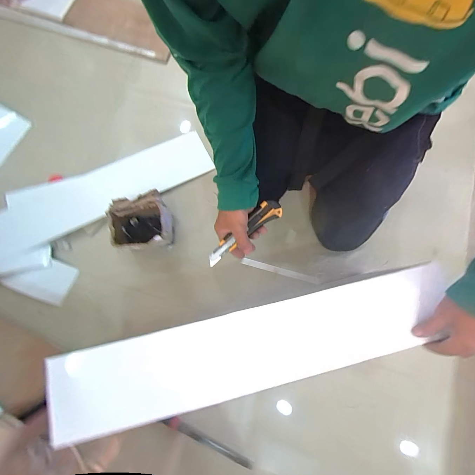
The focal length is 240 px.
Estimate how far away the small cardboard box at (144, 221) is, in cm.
63.9
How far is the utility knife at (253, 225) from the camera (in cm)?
45.9
